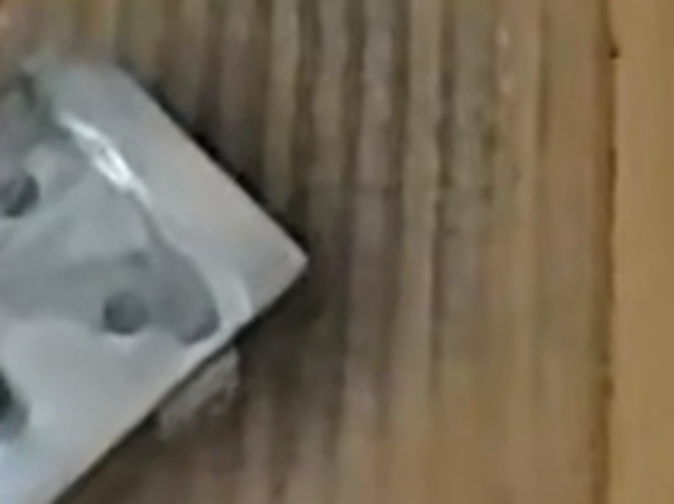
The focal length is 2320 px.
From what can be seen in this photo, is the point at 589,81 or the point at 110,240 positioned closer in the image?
the point at 110,240

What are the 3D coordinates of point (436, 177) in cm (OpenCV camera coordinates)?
(1.3, -1.0, 30.6)

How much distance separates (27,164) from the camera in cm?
28.3

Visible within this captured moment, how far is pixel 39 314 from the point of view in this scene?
277 mm

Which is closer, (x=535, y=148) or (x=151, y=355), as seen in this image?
(x=151, y=355)

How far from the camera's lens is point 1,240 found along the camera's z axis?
0.917 ft

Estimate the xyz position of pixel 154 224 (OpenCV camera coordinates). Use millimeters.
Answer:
(-22, -3, 280)

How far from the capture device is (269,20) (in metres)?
0.313

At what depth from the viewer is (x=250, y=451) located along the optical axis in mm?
297

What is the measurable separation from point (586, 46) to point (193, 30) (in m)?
0.053

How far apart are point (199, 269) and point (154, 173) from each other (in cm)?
1.3

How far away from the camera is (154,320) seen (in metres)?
0.276

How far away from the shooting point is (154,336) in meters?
0.276

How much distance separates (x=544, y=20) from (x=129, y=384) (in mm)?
80

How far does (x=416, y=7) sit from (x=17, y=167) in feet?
0.204

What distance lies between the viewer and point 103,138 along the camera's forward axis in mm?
283

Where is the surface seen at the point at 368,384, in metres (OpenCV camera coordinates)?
(0.004, 0.017, 0.297)

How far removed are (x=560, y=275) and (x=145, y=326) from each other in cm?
5.7

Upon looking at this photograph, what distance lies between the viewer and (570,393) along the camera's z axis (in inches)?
11.57

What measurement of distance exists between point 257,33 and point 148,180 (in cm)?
3.9

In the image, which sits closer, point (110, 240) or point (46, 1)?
point (110, 240)
